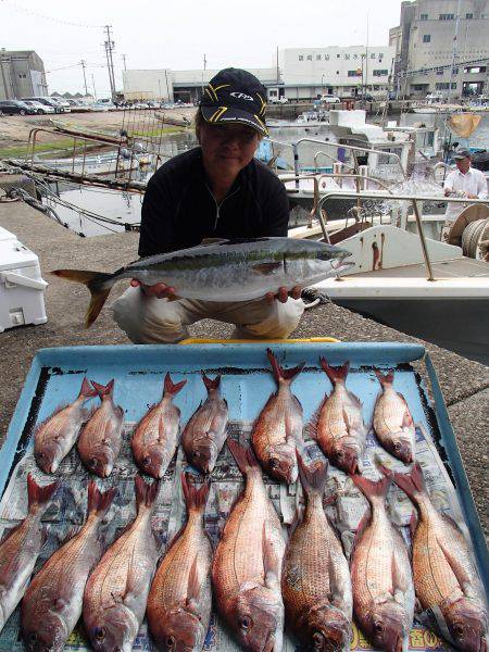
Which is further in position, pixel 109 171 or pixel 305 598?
pixel 109 171

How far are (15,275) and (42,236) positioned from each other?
4.22 m

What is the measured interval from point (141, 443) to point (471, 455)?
1.79 m

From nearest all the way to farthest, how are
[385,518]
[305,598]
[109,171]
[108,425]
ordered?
[305,598] < [385,518] < [108,425] < [109,171]

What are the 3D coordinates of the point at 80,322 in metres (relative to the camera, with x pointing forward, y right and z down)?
(4.47, -1.53, -0.04)

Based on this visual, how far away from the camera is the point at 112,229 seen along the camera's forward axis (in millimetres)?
14766

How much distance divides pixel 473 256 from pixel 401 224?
4.21 feet

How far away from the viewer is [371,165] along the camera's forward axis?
1555 centimetres

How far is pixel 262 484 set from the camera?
2029 millimetres

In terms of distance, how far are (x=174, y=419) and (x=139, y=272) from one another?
37.7 inches

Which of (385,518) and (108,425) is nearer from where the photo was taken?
(385,518)

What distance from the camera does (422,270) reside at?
6918 millimetres

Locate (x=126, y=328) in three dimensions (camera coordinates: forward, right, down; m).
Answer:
(3.21, -0.79, 0.02)

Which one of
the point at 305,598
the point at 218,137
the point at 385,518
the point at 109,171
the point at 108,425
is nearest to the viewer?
the point at 305,598

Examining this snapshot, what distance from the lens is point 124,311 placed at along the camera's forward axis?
10.3ft

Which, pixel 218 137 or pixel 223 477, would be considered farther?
pixel 218 137

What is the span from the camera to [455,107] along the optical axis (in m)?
46.2

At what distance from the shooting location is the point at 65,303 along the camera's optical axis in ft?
16.1

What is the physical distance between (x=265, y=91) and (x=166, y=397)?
5.95 feet

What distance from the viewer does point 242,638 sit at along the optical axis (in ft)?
4.97

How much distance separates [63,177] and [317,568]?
13.1 metres

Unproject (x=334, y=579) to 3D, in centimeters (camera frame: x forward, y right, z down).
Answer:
(165, 31, 87)

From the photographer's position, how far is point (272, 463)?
2084mm
